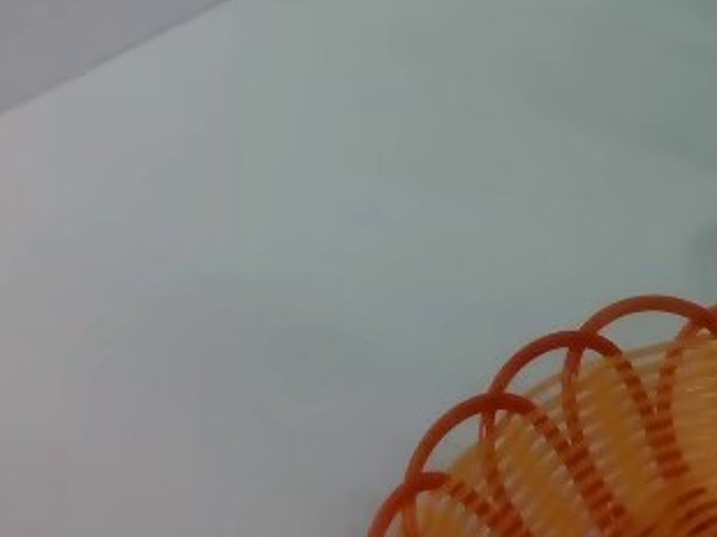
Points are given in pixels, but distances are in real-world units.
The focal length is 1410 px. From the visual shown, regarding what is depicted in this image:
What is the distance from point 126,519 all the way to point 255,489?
0.030m

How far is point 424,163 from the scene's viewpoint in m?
0.458

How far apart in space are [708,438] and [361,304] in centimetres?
11.4

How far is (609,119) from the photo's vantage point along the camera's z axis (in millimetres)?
487

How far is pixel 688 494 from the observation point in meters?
0.314

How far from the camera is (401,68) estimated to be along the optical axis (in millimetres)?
512

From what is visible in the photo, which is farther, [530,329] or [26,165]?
[26,165]

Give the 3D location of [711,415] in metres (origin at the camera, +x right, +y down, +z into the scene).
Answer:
(0.080, 0.034, 0.318)

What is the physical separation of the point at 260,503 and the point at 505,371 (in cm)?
7.3

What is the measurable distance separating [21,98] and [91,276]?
10.2 centimetres

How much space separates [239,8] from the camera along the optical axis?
1.797 feet

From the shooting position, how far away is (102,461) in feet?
1.128

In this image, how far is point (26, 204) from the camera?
1.418 ft

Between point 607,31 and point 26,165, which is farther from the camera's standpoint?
point 607,31

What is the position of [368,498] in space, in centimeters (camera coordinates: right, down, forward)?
(0.3, 5.4, 33.5)

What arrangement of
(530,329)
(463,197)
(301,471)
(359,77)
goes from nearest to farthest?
(301,471) < (530,329) < (463,197) < (359,77)

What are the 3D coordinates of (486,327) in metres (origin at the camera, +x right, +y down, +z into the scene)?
(0.035, 0.016, 0.388)

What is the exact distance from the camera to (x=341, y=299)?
0.397 meters

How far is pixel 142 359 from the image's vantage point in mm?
375

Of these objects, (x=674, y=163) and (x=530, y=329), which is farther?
(x=674, y=163)

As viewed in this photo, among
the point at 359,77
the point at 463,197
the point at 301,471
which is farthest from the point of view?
the point at 359,77

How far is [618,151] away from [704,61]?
3.27 inches
